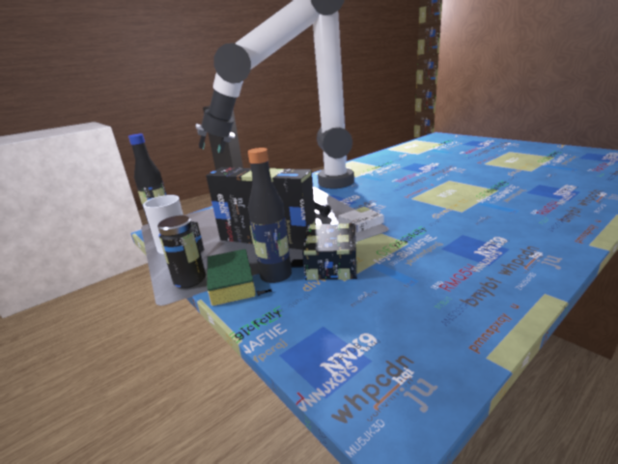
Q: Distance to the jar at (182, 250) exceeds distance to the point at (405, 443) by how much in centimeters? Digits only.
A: 24.8
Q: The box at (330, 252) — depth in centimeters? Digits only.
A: 60.2
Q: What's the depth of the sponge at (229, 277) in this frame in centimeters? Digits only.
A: 59.4
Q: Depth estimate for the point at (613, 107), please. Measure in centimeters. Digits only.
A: 113.6
